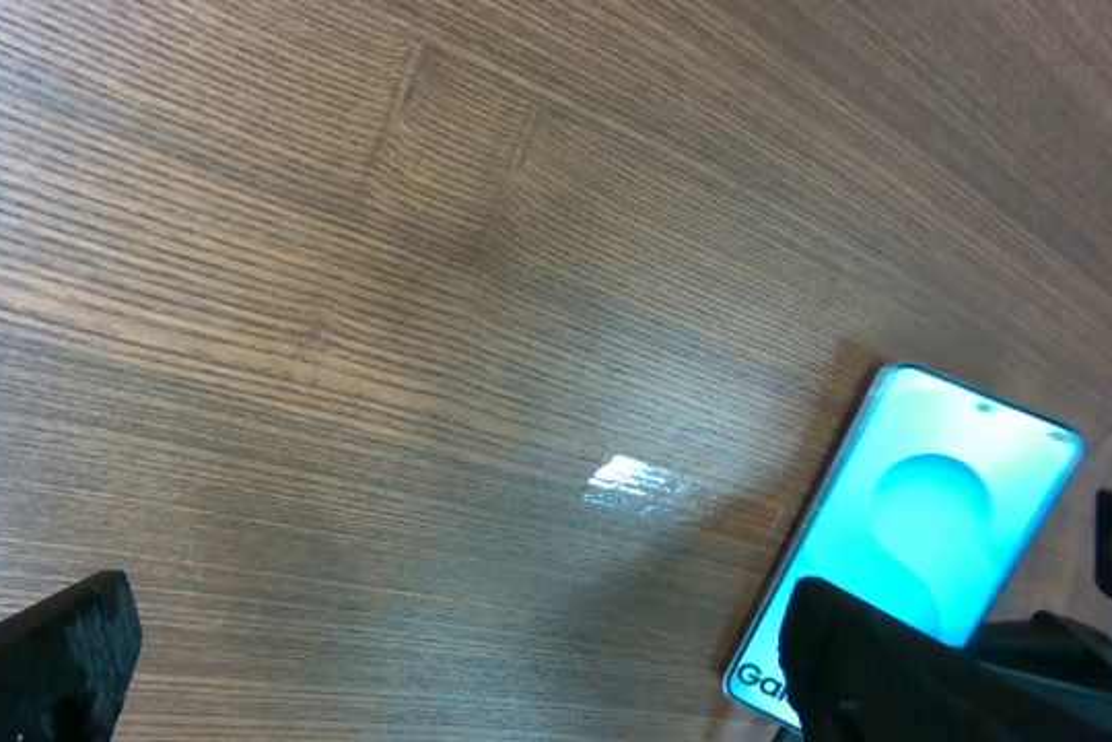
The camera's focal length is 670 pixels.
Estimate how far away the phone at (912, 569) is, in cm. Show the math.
Actual size ≈ 7.3 cm
Endpoints: (805, 513), (987, 609)
Apparent size = √((987 − 805)² + (609 − 513)²) = 206 px
Distance from the camera = focal length × actual size / apparent size = 670 × 7.3 / 206 = 23.7 cm
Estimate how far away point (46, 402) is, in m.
0.16
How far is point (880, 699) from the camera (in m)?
0.07
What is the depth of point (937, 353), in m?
0.27
